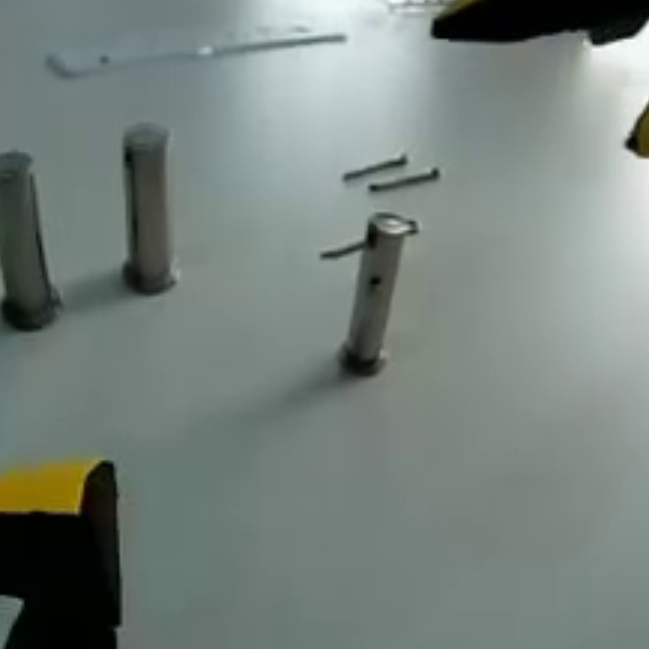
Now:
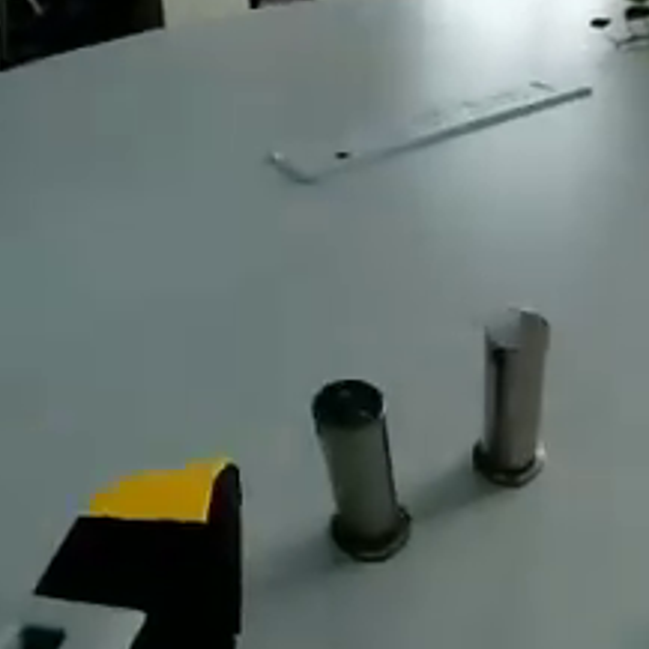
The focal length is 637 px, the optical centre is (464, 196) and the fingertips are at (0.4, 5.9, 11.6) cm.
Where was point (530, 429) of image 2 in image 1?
[160, 237]
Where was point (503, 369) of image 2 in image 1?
[134, 171]
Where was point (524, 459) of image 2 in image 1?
[158, 269]
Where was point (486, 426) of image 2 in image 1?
[127, 231]
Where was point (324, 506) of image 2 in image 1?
out of view
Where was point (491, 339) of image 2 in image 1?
[128, 142]
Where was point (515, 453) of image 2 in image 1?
[150, 260]
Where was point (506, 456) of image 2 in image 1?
[144, 263]
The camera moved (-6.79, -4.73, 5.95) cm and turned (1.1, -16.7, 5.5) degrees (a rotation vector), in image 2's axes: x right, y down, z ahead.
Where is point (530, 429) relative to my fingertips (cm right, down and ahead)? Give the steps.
In image 1: (160, 237)
Lens distortion: large, but it mostly cancels out here
Corrected for the turn = (160, 237) rotated by (-1.1, 16.7, -5.5) degrees = (370, 263)
Disparity in y = 263 − 429 = -166 px
Pixels from centre = 263 − 196 = 67 px
Depth = (focal length × move down − pixels from centre × move ahead) / disparity = (637 × (-4.73) − 67 × 5.95) / (-166) = (-3013.01 − 398.65) / (-166) = -3411.66 / (-166) = 20.6 cm
Right of the camera ≈ 2.3 cm
Down from the camera ≈ 7.9 cm
Offset = (right, down, depth) − fingertips = (2.3, 7.9, 20.6) − (0.4, 5.9, 11.6) = (1.9, 2.0, 9.0) cm
Would closing now pinch that exact spot? no
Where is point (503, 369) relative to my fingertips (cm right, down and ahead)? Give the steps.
In image 1: (134, 171)
Lens distortion: large, but it mostly cancels out here
Corrected for the turn = (134, 171) rotated by (-1.1, 16.7, -5.5) degrees = (343, 205)
Disparity in y = 205 − 369 = -164 px
Pixels from centre = 205 − 196 = 9 px
Depth = (focal length × move down − pixels from centre × move ahead) / disparity = (637 × (-4.73) − 9 × 5.95) / (-164) = (-3013.01 − 53.55) / (-164) = -3066.56 / (-164) = 18.7 cm
Right of the camera = (x − centre x) × depth / focal length = (503 − 464) × 18.7 / 637 = 1.1 cm
Down from the camera = (y − centre y) × depth / focal length = (369 − 196) × 18.7 / 637 = 5.1 cm
Offset = (right, down, depth) − fingertips = (1.1, 5.1, 18.7) − (0.4, 5.9, 11.6) = (0.7, -0.8, 7.1) cm
Would closing now pinch that exact spot? no
